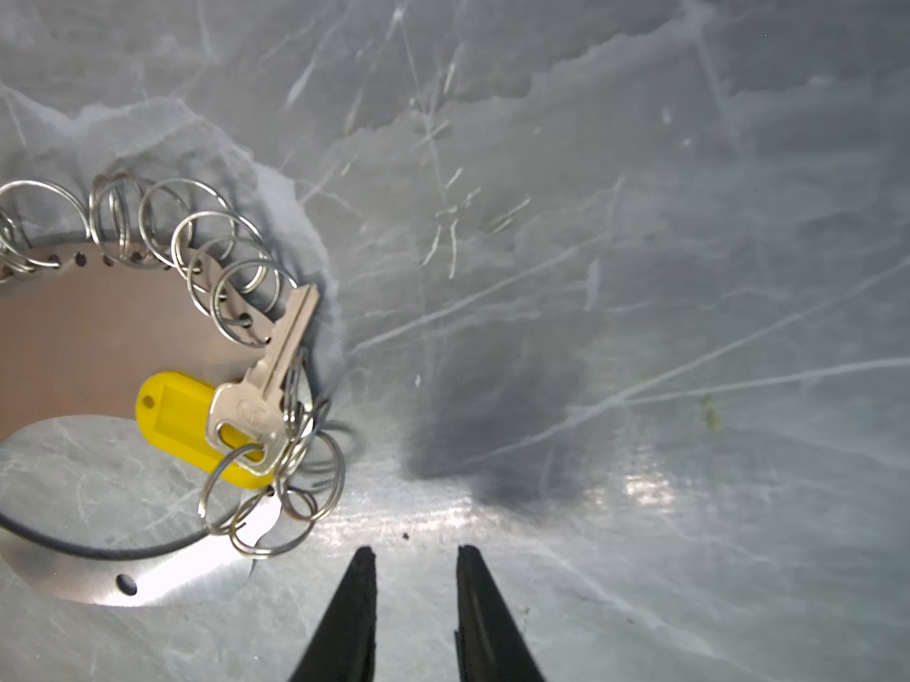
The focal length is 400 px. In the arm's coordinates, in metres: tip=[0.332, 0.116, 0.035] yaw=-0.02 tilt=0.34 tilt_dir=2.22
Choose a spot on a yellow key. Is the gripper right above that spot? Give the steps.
Yellow key: pixel (172, 404)
Where the gripper would land: (427, 509)
Error right in the picture: about -0.077 m
Error up in the picture: about 0.027 m
Picture right, in the arm's axes = (cos(yaw), sin(yaw)) = (cos(-0.02), sin(-0.02)) = (1.000, -0.020)
Picture up, in the arm's axes = (-sin(yaw), cos(yaw)) = (0.020, 1.000)
Move = error right * picture right + error up * picture up = -0.077 * (1.000, -0.020) + 0.027 * (0.020, 1.000) = (-0.076, 0.029) m
Goal = tip + move = (0.332, 0.116) + (-0.076, 0.029) = (0.256, 0.145) m
Length of the move = sqrt((-0.076)^2 + 0.029^2) = 0.081 m
Lined up (within 0.02 m)? 0.081 >= 0.02, so no
